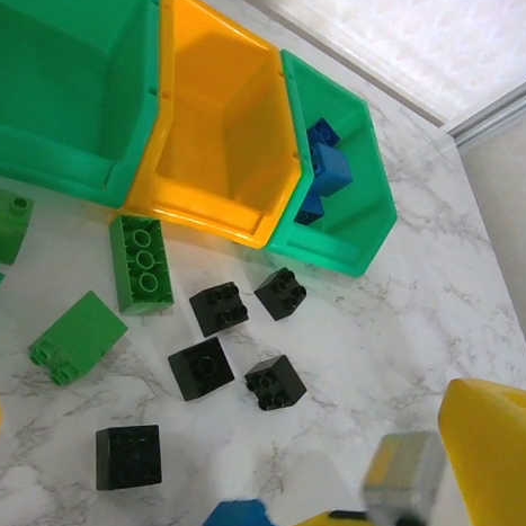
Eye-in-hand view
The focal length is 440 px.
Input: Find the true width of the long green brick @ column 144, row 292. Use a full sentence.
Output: The true width of the long green brick @ column 144, row 292 is 35 millimeters.
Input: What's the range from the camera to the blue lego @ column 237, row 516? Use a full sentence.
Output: The distance from the camera to the blue lego @ column 237, row 516 comes out to 234 millimeters.
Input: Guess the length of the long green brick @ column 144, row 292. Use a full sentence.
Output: Measured along its longest side, the long green brick @ column 144, row 292 is about 68 millimeters.
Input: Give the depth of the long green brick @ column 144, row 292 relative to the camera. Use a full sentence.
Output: The range from the camera to the long green brick @ column 144, row 292 is 288 millimeters.
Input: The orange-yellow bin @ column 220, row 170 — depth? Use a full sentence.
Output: The distance between the lens and the orange-yellow bin @ column 220, row 170 is 400 millimeters.
